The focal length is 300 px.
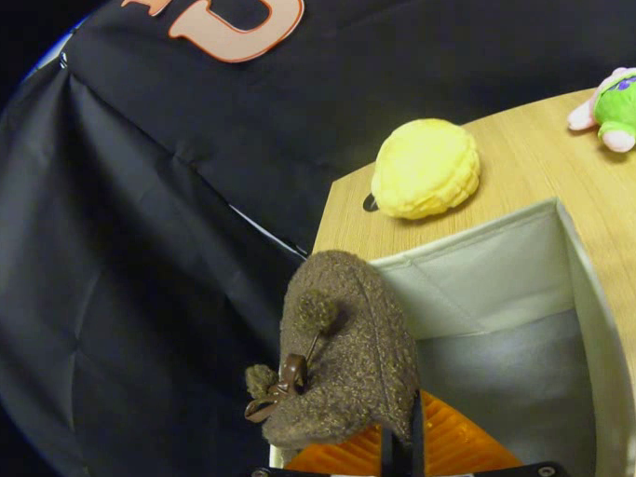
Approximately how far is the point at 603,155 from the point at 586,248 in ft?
0.585

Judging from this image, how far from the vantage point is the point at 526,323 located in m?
0.207

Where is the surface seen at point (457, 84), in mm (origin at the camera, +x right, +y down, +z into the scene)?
(248, -366, 495)

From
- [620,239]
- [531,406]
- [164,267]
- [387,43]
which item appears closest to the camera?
[531,406]

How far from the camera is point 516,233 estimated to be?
0.445 ft

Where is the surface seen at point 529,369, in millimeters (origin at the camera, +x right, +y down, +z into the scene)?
(168, 124, 184)

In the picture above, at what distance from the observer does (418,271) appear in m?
0.177

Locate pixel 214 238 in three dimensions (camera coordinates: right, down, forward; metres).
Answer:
(-0.286, -0.007, 0.808)

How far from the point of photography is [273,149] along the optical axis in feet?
2.491

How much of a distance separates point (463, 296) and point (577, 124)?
0.363 meters

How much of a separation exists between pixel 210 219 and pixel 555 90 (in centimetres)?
89.8

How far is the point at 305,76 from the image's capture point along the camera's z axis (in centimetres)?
57.8

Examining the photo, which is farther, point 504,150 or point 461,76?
point 461,76

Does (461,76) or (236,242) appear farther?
(236,242)

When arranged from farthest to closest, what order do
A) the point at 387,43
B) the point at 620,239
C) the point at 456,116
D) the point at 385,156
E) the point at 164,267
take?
the point at 164,267 → the point at 456,116 → the point at 387,43 → the point at 385,156 → the point at 620,239

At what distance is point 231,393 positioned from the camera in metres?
0.653

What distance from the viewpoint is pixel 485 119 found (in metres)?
0.484

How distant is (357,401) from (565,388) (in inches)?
7.48

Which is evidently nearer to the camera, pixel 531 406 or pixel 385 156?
pixel 531 406

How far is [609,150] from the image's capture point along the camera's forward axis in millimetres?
253

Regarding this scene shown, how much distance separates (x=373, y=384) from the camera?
10.9 centimetres

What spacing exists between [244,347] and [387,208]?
602 millimetres

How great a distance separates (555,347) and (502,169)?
12.24 inches
